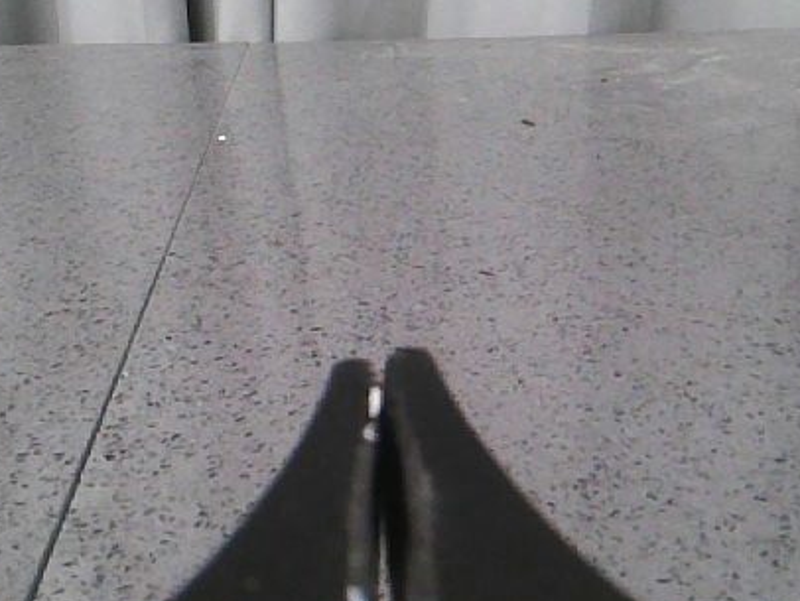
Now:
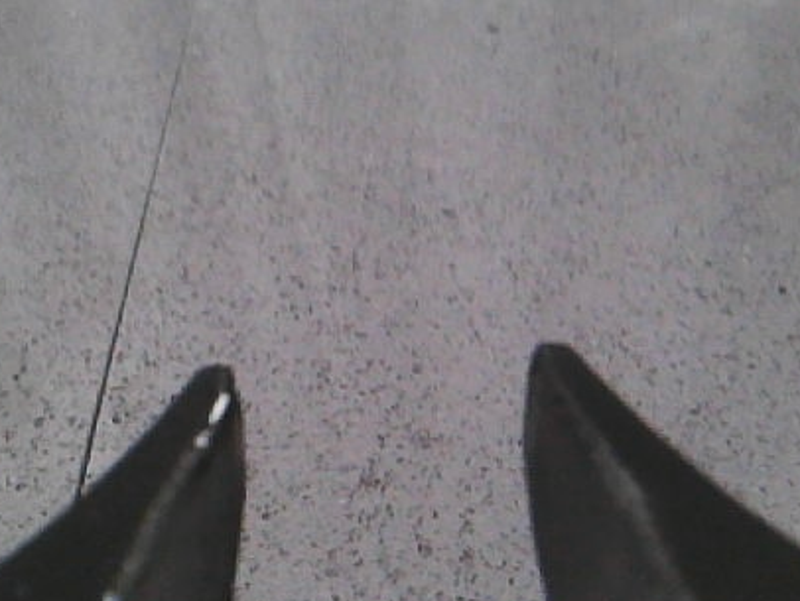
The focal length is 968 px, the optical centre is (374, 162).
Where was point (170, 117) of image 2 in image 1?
[193, 190]
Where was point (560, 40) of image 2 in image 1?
[599, 133]
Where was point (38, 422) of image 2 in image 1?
[21, 457]
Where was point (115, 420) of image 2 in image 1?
[108, 457]
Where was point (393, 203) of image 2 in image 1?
[426, 264]
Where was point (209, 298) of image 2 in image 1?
[223, 345]
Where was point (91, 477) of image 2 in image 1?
[75, 513]
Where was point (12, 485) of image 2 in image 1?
out of view
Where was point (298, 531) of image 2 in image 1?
hidden
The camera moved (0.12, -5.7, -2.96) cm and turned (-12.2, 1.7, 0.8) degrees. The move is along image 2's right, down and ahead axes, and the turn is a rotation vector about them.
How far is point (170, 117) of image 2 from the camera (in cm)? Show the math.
In image 1: (193, 190)
Lens distortion: small
Without the rotation = (193, 190) rotated by (12.2, -1.7, -0.8) degrees = (159, -16)
Disparity in y = -16 - 117 = -133 px
Pixels from centre = -16 - 162 = -178 px
Depth = (focal length · move down - pixels from centre · move ahead) / disparity = (968 · (-5.7) - (-178) · (-2.96)) / (-133) = (-5517.6 - 526.88) / (-133) = -6044.48 / (-133) = 45.4 cm
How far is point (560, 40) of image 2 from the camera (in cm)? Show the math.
In image 1: (599, 133)
Lens distortion: small
Without the rotation = (599, 133) rotated by (12.2, -1.7, -0.8) degrees = (573, -80)
Disparity in y = -80 - 40 = -120 px
Pixels from centre = -80 - 162 = -242 px
Depth = (focal length · move down - pixels from centre · move ahead) / disparity = (968 · (-5.7) - (-242) · (-2.96)) / (-120) = (-5517.6 - 716.32) / (-120) = -6233.92 / (-120) = 51.9 cm
